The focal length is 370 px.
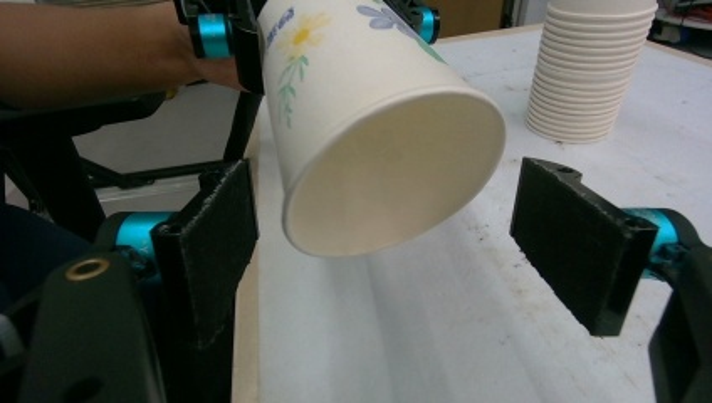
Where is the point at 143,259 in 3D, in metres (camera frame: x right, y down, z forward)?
(-0.044, 0.012, 0.076)

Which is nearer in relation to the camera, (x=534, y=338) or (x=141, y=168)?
(x=534, y=338)

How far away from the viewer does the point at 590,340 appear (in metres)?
0.177

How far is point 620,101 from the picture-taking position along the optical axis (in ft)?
0.977

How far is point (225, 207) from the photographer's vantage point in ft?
0.295

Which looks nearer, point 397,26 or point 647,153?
point 397,26

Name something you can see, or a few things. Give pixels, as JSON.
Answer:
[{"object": "cup", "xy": [378, 143]}]

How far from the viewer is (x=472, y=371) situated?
0.171m

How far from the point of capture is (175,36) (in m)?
0.268

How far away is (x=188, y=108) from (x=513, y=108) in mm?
2028

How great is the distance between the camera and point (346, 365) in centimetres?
17.9

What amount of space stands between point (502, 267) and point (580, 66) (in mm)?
176

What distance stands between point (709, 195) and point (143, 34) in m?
0.421

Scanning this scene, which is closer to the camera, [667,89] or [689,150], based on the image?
[689,150]

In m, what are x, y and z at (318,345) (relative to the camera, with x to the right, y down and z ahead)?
(-0.019, 0.075, 0.189)

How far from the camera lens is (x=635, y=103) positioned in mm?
358

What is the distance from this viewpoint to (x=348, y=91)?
0.271ft

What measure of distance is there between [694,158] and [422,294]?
25.2cm
